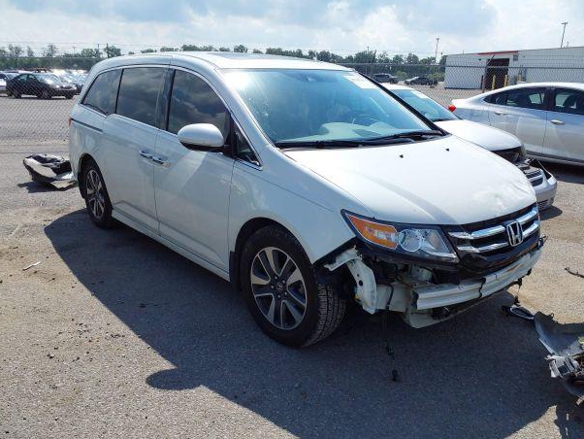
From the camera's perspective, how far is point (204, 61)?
13.6 feet

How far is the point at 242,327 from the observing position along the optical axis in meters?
3.75

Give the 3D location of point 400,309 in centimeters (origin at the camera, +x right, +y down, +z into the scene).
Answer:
(64, 53, 305)

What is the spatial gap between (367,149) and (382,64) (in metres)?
12.4

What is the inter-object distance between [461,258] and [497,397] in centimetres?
85

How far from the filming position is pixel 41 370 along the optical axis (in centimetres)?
321

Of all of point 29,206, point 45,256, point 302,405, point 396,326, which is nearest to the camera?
point 302,405

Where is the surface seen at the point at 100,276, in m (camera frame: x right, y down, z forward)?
(-1.72, 0.51, 4.62)

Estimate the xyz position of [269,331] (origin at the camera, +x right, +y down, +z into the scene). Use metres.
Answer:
(-0.16, 0.77, 3.55)

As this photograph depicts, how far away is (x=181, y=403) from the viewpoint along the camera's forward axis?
2907mm

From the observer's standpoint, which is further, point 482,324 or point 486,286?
point 482,324

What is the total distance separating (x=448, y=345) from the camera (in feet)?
11.7

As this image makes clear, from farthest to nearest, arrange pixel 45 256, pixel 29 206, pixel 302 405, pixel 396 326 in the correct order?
pixel 29 206 > pixel 45 256 > pixel 396 326 > pixel 302 405

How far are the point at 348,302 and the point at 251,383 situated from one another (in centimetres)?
76

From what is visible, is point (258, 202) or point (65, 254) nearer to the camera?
point (258, 202)

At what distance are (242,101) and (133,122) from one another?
5.00 ft

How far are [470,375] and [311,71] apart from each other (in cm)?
270

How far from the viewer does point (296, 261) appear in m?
3.20

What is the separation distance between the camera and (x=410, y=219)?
9.57ft

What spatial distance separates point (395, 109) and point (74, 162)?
3.72m

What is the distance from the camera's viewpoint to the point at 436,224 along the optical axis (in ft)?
9.60

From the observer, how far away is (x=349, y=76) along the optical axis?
472 cm

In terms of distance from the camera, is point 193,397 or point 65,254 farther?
point 65,254
